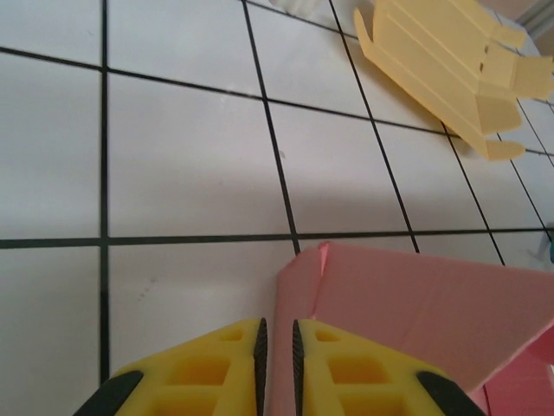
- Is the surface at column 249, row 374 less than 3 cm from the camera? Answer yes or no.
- No.
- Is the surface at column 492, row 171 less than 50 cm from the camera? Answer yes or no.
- Yes.
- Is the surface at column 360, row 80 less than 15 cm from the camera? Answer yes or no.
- No.
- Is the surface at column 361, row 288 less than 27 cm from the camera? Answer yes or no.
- Yes.
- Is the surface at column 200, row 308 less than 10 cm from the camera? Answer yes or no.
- No.
